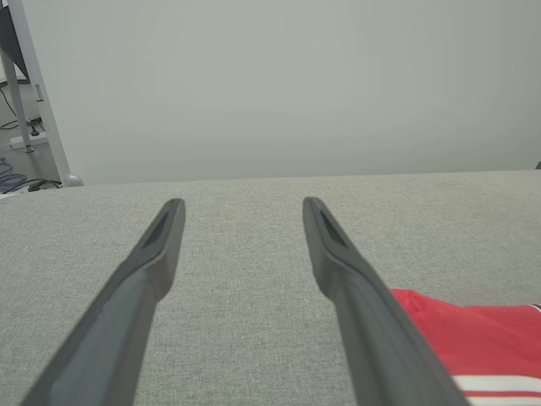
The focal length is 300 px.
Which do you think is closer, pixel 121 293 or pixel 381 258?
pixel 121 293

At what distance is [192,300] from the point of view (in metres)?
0.258

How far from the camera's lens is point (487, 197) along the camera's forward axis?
451 millimetres

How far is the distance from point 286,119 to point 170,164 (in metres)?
0.288

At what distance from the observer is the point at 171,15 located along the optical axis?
0.514 m

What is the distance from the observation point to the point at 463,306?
27.8 cm

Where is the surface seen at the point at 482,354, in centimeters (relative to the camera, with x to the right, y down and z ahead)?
(14.6, 10.5, 22.6)

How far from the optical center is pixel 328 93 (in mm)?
630

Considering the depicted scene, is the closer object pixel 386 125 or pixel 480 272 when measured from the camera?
pixel 480 272

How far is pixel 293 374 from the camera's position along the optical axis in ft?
0.715

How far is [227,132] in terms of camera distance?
0.656 m

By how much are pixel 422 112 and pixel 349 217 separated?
431mm

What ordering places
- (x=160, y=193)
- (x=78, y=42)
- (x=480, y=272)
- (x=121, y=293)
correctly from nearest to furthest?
(x=121, y=293) → (x=480, y=272) → (x=160, y=193) → (x=78, y=42)

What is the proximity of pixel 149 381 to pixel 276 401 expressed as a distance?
0.088m

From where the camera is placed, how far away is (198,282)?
27.5 centimetres

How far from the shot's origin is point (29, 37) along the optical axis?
0.501m

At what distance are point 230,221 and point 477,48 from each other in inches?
24.20

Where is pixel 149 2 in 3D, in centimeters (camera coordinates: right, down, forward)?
(-21.8, -36.5, 49.7)

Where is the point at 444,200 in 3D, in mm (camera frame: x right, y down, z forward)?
(235, -5, 436)

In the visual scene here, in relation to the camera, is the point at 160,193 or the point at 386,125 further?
the point at 386,125

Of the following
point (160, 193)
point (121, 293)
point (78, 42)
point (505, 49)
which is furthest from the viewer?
point (505, 49)

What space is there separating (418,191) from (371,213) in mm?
116

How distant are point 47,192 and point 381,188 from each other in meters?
0.508
